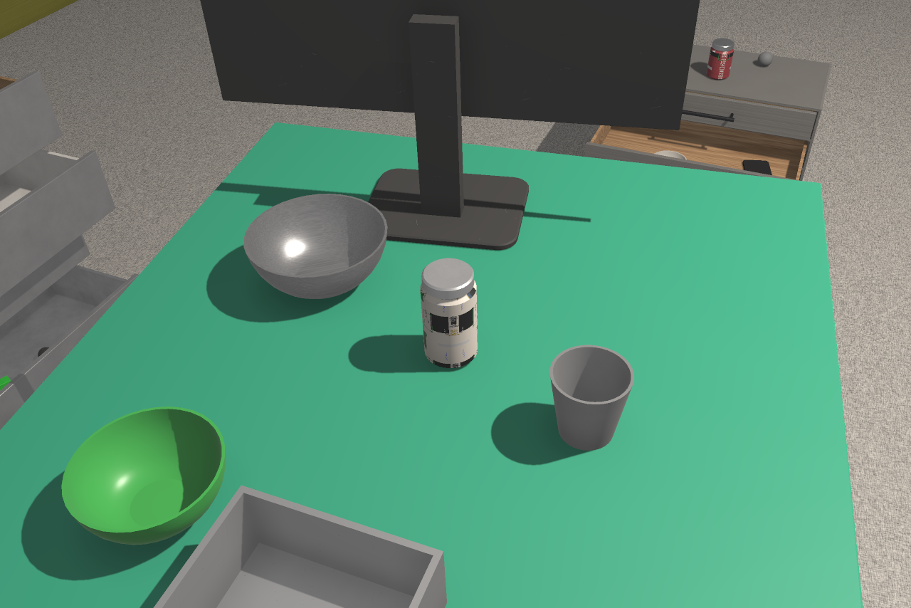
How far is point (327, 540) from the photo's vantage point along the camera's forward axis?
2.362 feet

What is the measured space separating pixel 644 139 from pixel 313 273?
1587 millimetres

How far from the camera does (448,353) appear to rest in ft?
3.013

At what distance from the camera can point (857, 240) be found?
247.1 centimetres

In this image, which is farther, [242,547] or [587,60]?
[587,60]

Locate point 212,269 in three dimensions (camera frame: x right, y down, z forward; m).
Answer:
(-0.316, -0.045, 1.093)

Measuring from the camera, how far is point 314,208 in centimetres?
110.0

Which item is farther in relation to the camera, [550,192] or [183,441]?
[550,192]

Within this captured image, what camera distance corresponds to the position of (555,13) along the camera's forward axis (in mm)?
971

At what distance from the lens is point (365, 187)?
4.046 feet

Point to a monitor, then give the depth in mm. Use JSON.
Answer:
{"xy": [456, 79], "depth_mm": 1020}

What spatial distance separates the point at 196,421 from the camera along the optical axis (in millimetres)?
822

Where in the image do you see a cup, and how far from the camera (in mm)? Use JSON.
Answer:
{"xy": [593, 384], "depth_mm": 866}

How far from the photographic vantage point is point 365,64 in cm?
105.8

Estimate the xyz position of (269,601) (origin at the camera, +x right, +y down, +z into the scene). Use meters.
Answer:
(-0.161, 0.257, 0.726)

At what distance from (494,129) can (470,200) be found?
193.3 centimetres

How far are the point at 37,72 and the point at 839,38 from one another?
3180 millimetres

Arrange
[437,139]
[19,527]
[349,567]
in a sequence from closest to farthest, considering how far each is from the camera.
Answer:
[349,567] < [19,527] < [437,139]

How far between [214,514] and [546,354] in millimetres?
393
